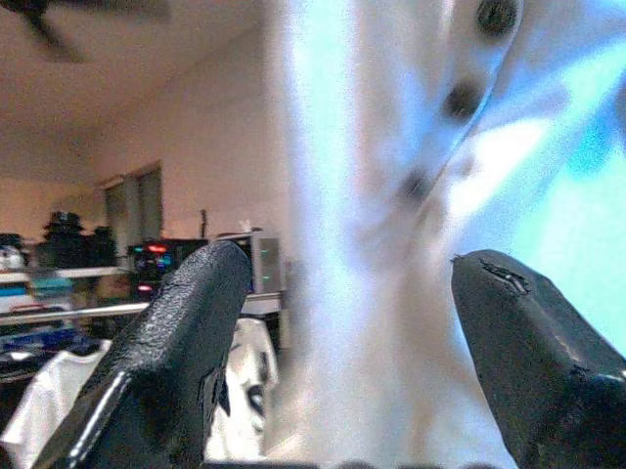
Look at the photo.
* **depth to pixel <518, 454>:** 7.0 centimetres
* **pixel <157, 321> camera depth:** 6.4 centimetres
* **camera depth of pixel <497, 406>:** 7.9 centimetres
* **closer: pixel <229, 242> or pixel <182, 317>:** Pixel <182, 317>
